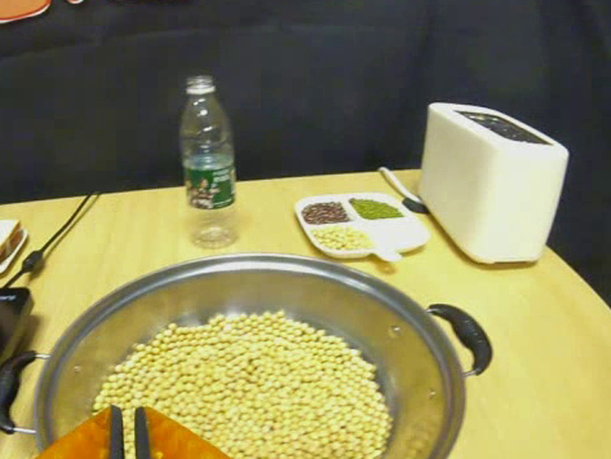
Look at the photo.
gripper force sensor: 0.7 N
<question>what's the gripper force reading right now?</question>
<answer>0.7 N</answer>
<question>What is the distance between the camera and point (34, 379)?</question>
<answer>approximately 27.8 cm</answer>
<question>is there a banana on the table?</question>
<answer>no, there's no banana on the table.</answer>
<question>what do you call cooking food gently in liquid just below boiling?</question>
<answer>simmering</answer>
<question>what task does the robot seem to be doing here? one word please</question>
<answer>scooping</answer>
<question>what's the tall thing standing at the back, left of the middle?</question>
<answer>it's a clear plastic bottle with a green label.</answer>
